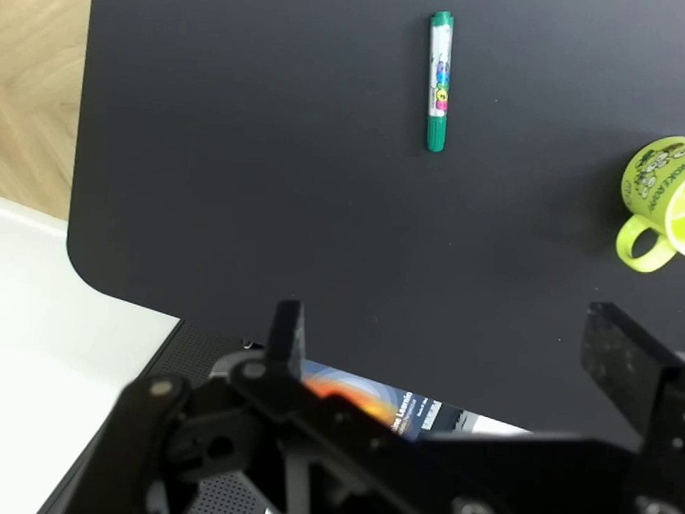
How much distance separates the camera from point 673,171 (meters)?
~0.421 m
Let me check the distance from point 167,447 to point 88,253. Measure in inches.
~21.8 in
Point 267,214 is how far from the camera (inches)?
~21.7 in
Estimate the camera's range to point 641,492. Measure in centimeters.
~7.2 cm
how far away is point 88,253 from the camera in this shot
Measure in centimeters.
~58.7 cm
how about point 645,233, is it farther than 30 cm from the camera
yes
